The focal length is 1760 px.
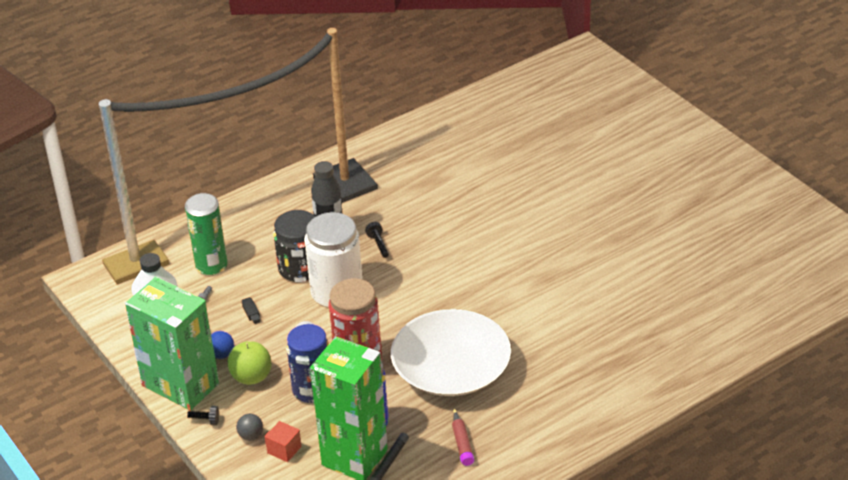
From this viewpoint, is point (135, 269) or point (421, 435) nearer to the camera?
point (421, 435)

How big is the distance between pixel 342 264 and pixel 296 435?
12.15 inches

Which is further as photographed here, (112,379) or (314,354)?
(112,379)

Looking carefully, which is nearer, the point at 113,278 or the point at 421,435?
the point at 421,435

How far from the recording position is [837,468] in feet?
10.929

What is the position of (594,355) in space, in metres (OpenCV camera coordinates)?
(0.257, 0.174, 2.659)

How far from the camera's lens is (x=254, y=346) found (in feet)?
8.587

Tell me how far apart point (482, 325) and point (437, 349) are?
77 mm

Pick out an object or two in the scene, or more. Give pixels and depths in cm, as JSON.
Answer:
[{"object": "jar", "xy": [331, 253], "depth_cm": 268.2}, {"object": "marker", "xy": [462, 440], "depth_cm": 251.3}]

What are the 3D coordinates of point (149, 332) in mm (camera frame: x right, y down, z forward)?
(-396, 133, 2541)

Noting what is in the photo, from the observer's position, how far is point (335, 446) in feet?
8.085

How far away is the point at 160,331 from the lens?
8.270 ft

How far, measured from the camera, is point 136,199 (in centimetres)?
402.3

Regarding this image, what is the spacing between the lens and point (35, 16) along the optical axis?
15.135 ft

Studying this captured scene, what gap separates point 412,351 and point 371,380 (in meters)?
0.266

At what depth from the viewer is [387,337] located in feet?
8.877

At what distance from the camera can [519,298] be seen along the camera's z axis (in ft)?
9.056

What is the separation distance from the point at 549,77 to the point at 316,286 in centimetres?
71.2
